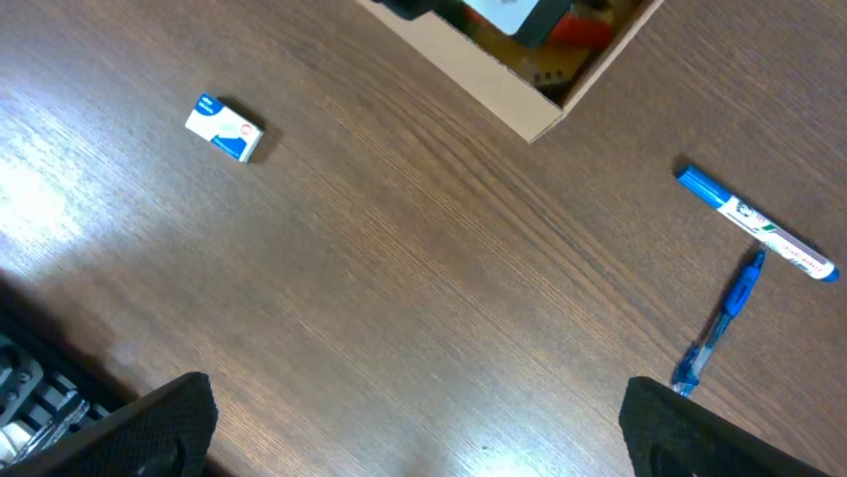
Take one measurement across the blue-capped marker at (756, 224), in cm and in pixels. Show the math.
Real size ≈ 14.0 cm
Edge pixels: (680, 171), (836, 279)
Size in the image = √((836 − 680)² + (279 − 171)²) = 190 px
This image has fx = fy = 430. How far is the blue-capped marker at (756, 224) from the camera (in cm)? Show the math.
Distance from the camera = focal length × real size ÷ size in the image = 430 × 14.0 ÷ 190 = 31.7 cm
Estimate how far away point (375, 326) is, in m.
0.350
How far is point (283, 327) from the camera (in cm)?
35.4
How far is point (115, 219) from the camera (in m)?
0.356
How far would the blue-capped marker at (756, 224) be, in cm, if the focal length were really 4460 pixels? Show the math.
Distance from the camera = focal length × real size ÷ size in the image = 4460 × 14.0 ÷ 190 = 328.6 cm
